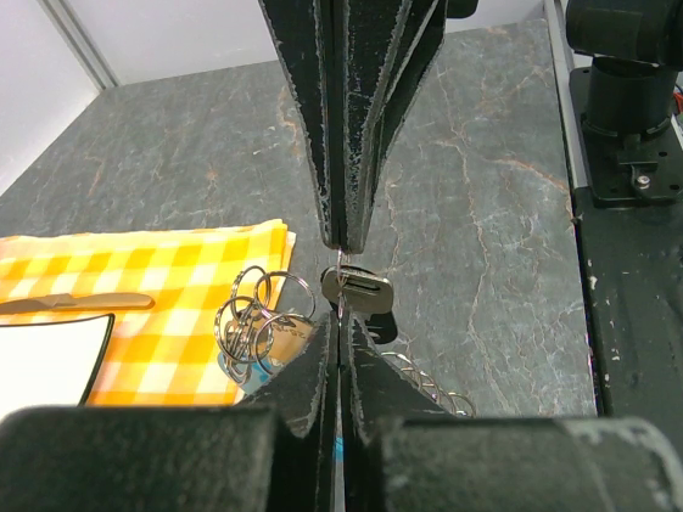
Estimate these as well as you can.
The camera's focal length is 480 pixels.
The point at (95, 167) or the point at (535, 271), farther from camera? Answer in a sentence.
Looking at the point at (95, 167) and the point at (535, 271), the one further back is the point at (95, 167).

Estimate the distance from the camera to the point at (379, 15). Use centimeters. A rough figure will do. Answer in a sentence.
The distance from the camera to the point at (379, 15) comes out to 10 centimeters.

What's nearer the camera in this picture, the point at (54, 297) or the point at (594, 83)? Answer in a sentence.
Between the point at (54, 297) and the point at (594, 83), the lens is nearest to the point at (594, 83).

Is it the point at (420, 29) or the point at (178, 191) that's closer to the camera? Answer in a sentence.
From the camera's viewpoint, the closer of the point at (420, 29) and the point at (178, 191) is the point at (420, 29).

